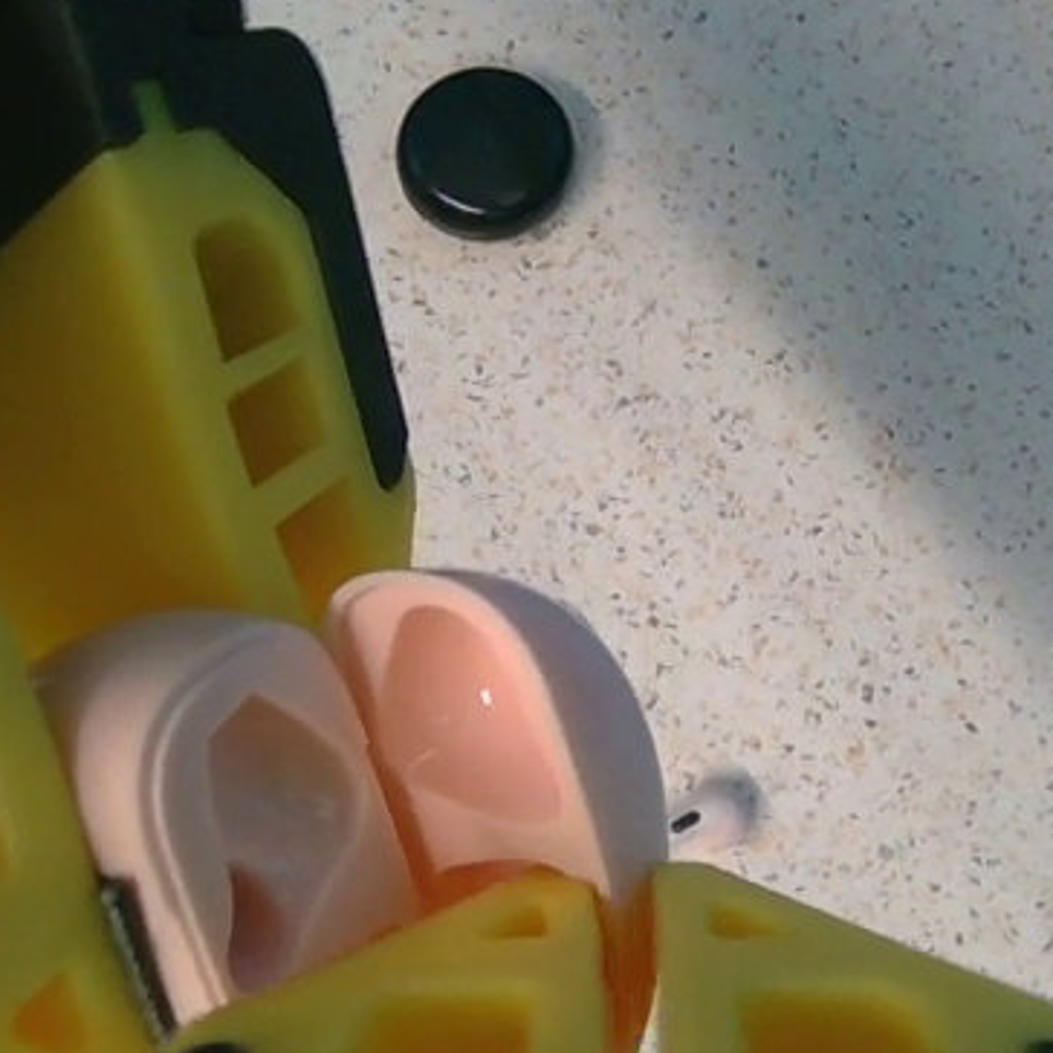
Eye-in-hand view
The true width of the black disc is 5 centimeters.
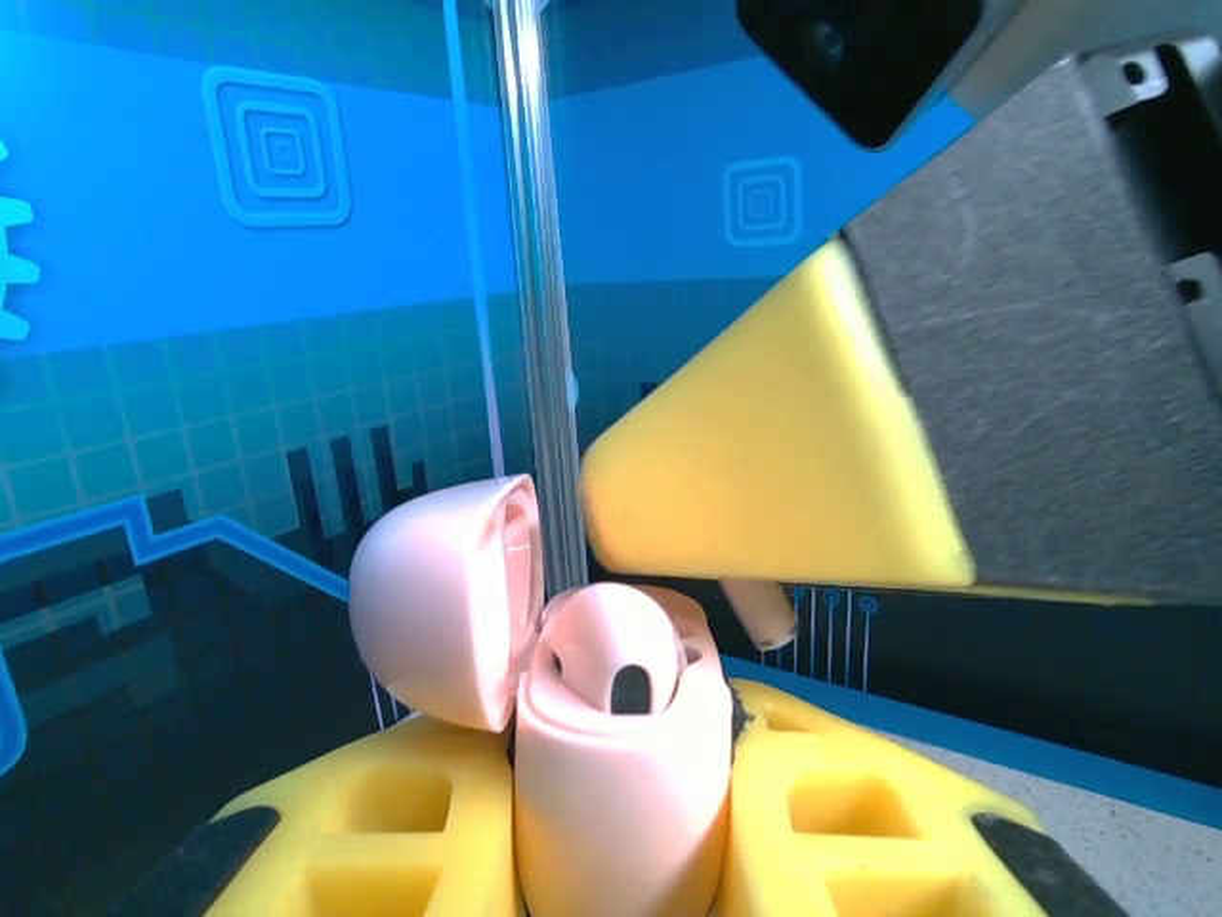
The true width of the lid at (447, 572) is 2 centimeters.
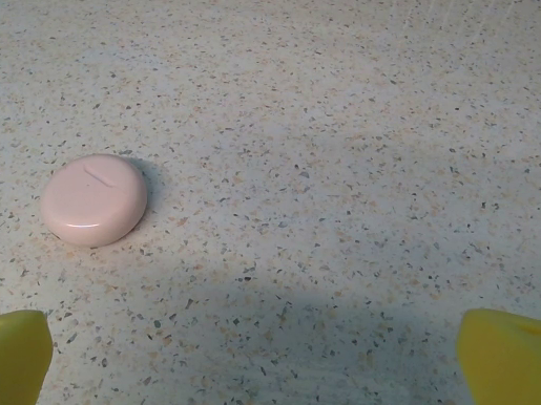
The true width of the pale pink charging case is 5 centimeters.
